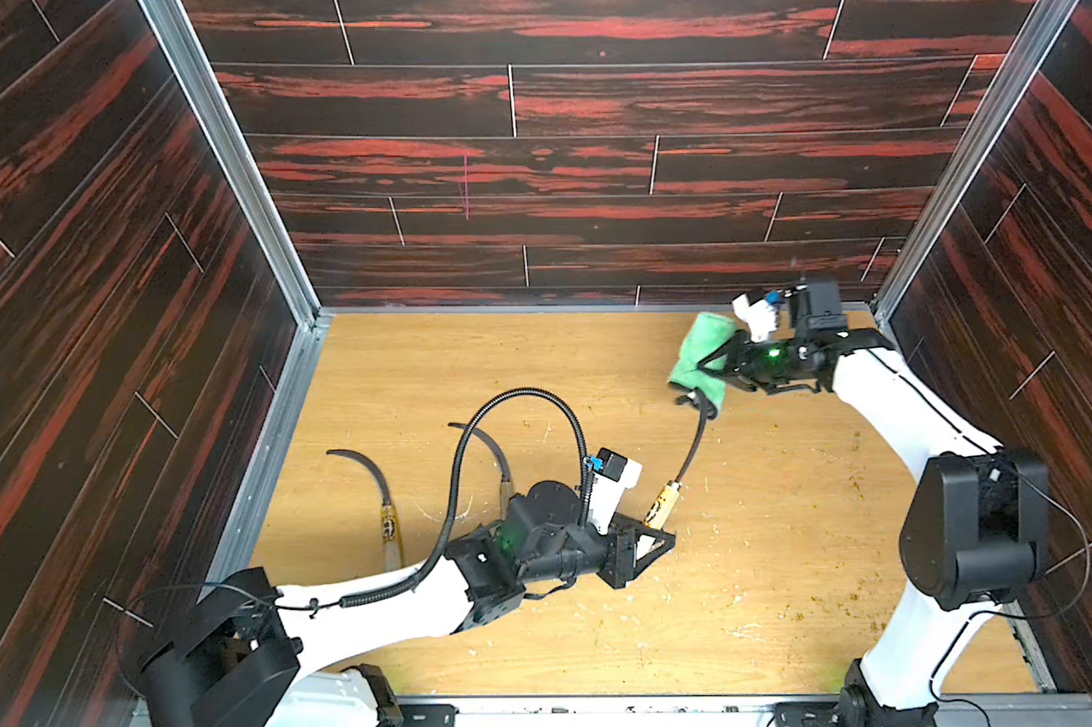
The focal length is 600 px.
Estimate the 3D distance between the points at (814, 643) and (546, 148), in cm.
83.6
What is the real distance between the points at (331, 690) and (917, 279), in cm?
118.3
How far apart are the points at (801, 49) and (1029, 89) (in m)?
0.343
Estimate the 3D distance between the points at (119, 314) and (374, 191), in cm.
43.4
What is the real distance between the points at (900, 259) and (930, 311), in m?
0.116
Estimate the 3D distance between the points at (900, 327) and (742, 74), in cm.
66.3
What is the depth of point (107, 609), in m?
0.727
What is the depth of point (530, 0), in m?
0.798
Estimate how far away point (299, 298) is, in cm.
121.3
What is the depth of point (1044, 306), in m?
0.835
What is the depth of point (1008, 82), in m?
0.875
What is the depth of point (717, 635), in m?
0.834
